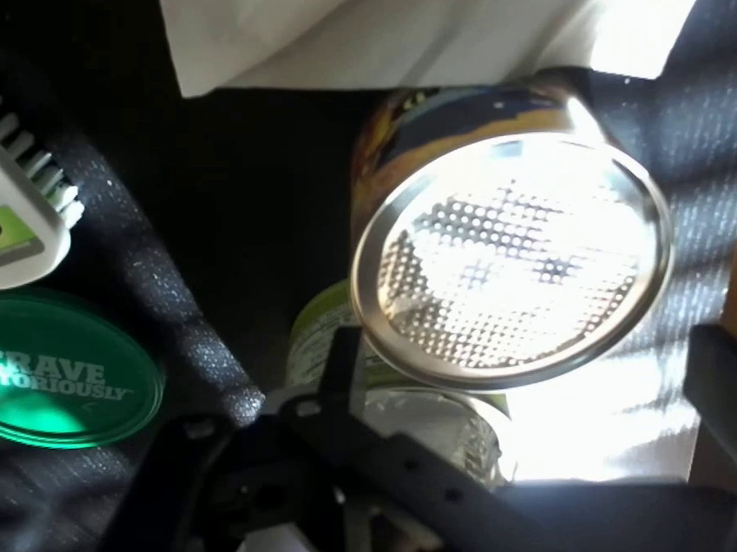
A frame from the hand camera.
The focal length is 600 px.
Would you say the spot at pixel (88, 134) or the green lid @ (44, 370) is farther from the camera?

The green lid @ (44, 370) is the farther one.

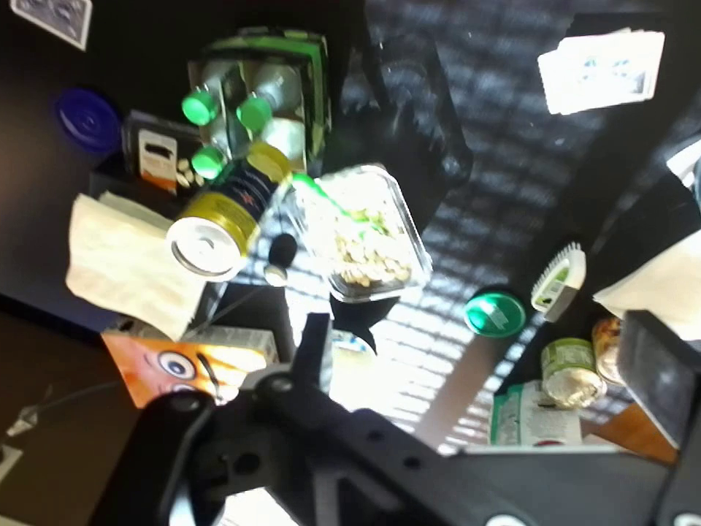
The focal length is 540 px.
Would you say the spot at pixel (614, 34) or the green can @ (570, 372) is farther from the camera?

The green can @ (570, 372) is the farther one.

